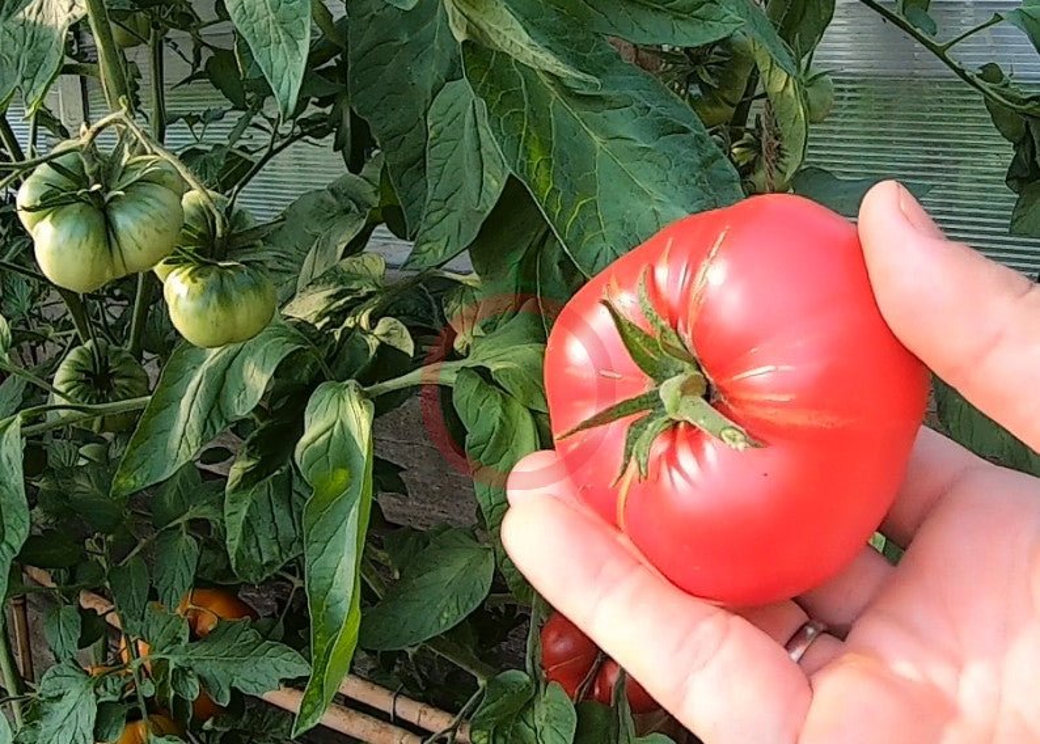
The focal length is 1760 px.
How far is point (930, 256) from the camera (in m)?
0.701
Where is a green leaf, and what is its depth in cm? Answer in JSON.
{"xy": [334, 533], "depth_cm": 74.4}
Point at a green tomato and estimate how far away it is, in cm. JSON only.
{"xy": [101, 218], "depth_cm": 76.9}
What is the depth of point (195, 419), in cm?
82.6
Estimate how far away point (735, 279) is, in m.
0.701
